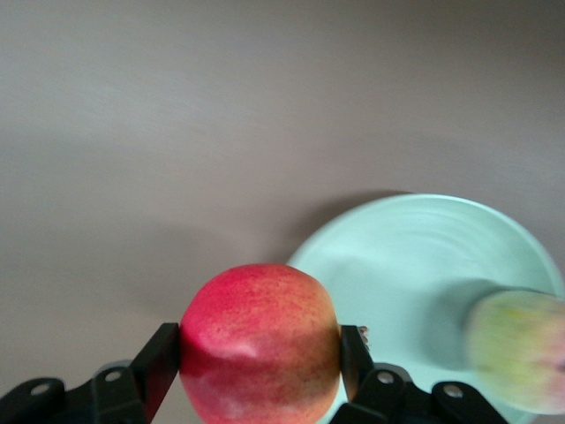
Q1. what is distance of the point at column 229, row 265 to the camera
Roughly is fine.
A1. 28 cm.

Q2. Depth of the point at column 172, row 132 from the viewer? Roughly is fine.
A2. 27 cm.

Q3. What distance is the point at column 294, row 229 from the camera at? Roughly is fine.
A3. 27 cm.

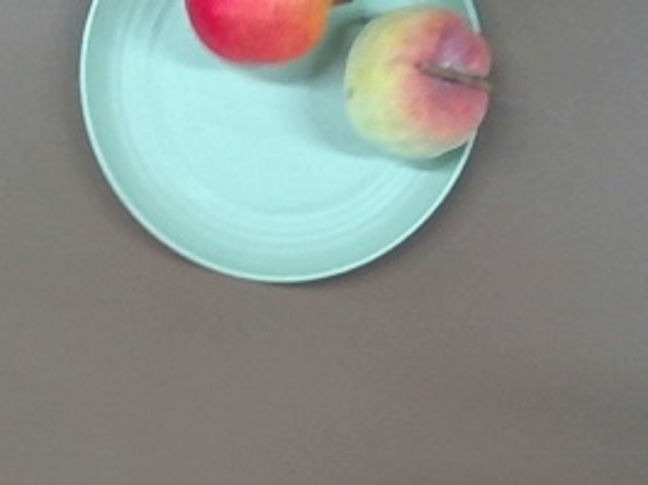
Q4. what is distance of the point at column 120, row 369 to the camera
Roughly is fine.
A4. 58 cm.

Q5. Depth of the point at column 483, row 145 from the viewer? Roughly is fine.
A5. 56 cm.

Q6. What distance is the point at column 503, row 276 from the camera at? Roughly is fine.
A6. 57 cm.

